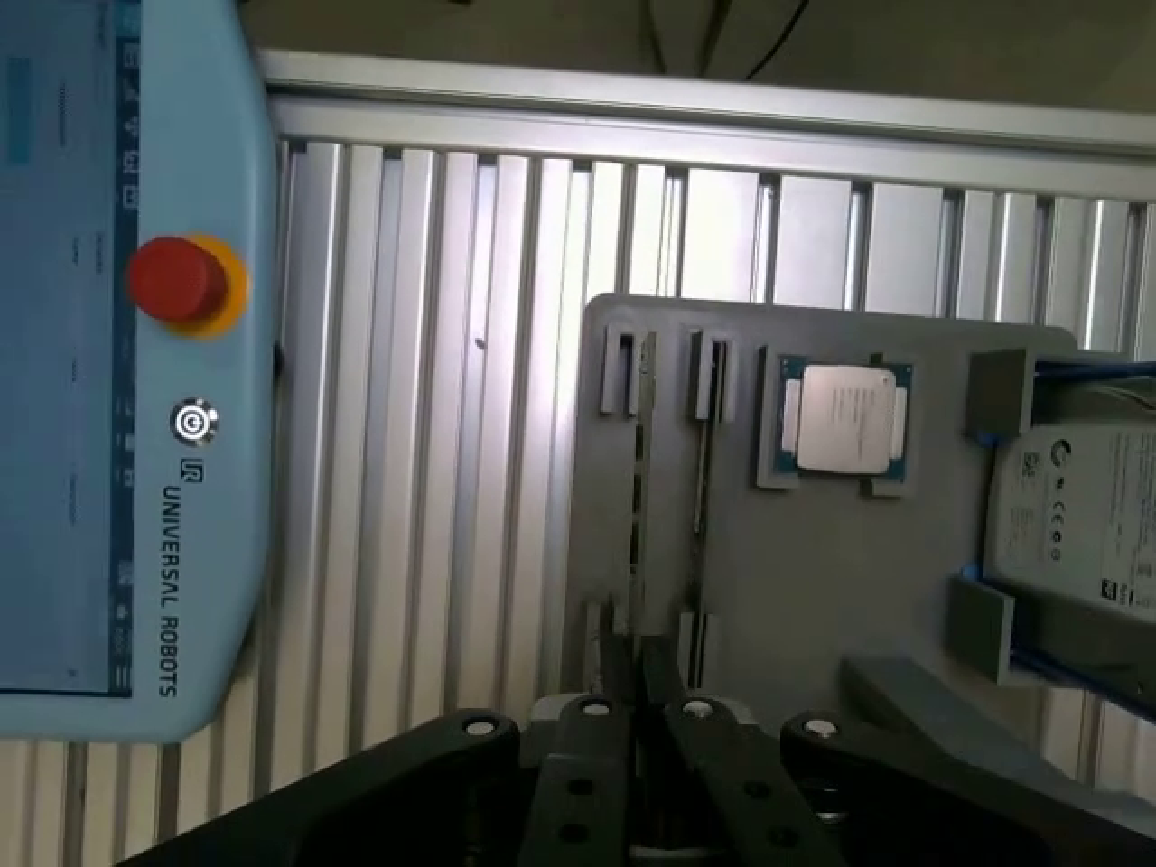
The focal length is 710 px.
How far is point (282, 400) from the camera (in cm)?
30.2
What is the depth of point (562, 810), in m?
0.080
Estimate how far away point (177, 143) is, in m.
0.255
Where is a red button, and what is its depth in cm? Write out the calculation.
Pixel: (177, 284)
Opposite edges: (177, 237), (177, 322)
Span in pixels = 322 - 237 = 85 px
Actual span ≈ 2.9 cm
Depth = focal length × actual span / span in pixels = 710 × 2.9 / 85 = 24.2 cm
